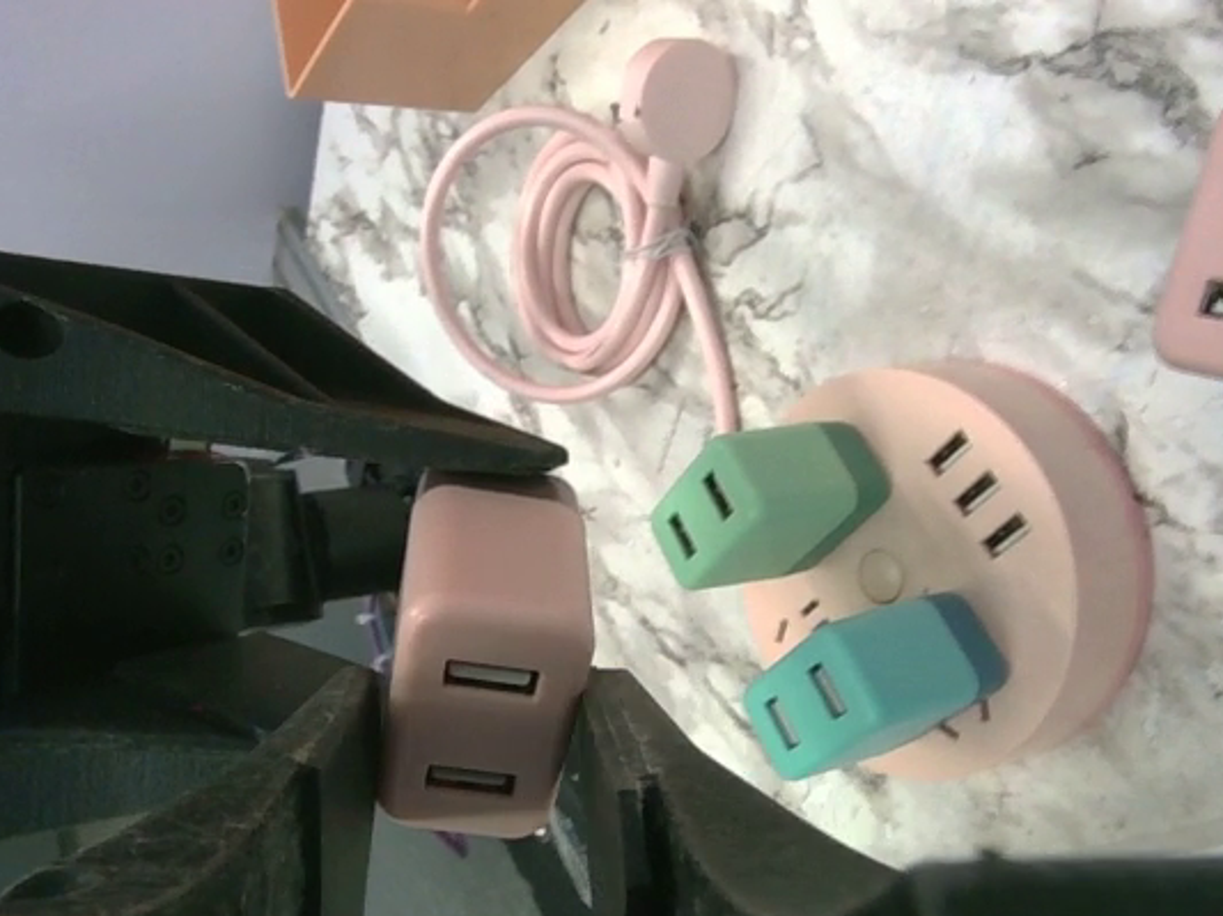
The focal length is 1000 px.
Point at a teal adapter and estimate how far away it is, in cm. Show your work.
Position in the image: (870, 678)
Opposite edges: (754, 728), (991, 633)
Apparent span = √((991 - 754)² + (728 - 633)²) = 255 px
Physical span ≈ 5.9 cm
Distance = focal length × physical span / apparent span = 1000 × 5.9 / 255 = 23.1 cm
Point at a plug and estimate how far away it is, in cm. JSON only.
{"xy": [483, 655], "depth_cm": 12.9}
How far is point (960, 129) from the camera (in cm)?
25.3
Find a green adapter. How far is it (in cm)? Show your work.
Position in the image: (767, 506)
Opposite edges: (653, 522), (888, 484)
Apparent span = √((888 - 653)² + (522 - 484)²) = 238 px
Physical span ≈ 6.0 cm
Distance = focal length × physical span / apparent span = 1000 × 6.0 / 238 = 25.2 cm
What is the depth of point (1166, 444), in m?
0.221
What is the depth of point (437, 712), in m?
0.134
